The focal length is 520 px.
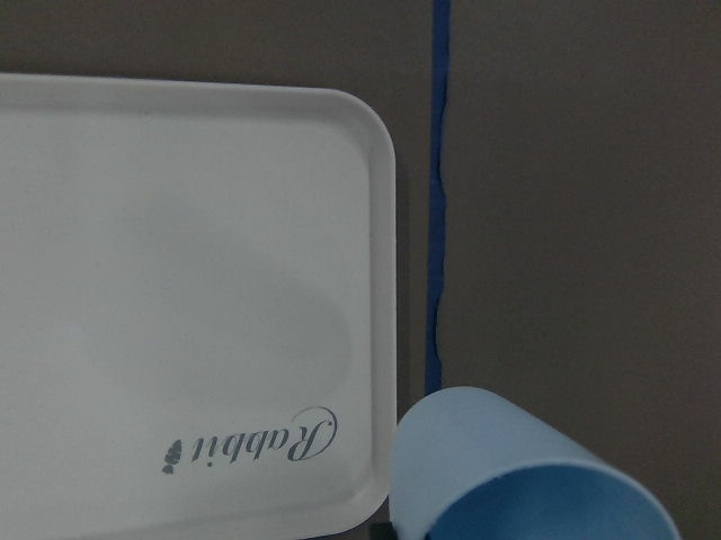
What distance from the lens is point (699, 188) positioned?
0.328 metres

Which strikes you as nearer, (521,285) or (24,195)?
(24,195)

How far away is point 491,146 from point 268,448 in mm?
201

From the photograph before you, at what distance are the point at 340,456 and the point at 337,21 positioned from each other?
224mm

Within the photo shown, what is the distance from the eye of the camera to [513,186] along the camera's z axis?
0.295 meters

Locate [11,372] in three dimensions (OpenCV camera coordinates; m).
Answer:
(-0.159, 0.046, 0.238)

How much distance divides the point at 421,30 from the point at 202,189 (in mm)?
141

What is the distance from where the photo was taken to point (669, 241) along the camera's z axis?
325 mm

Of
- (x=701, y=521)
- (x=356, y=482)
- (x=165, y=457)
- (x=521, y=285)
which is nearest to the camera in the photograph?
(x=165, y=457)

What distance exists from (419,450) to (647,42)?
0.931 feet

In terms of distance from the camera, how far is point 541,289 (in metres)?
0.305

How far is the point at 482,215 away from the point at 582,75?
0.101 metres

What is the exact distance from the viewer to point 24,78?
0.225 metres

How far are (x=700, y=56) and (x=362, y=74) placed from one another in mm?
217

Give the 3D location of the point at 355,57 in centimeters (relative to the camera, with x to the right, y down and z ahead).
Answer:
(-0.3, -11.0, 26.7)

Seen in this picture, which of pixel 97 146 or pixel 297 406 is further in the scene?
pixel 297 406

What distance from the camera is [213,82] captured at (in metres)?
0.249

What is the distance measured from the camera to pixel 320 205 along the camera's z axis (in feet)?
0.869

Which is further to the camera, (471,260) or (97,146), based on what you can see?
(471,260)

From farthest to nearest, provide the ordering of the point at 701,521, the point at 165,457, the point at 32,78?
1. the point at 701,521
2. the point at 165,457
3. the point at 32,78

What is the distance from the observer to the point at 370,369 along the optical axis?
0.911 feet

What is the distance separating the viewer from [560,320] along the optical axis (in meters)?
0.310

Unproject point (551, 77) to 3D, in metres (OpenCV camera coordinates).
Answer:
(0.108, -0.111, 0.296)
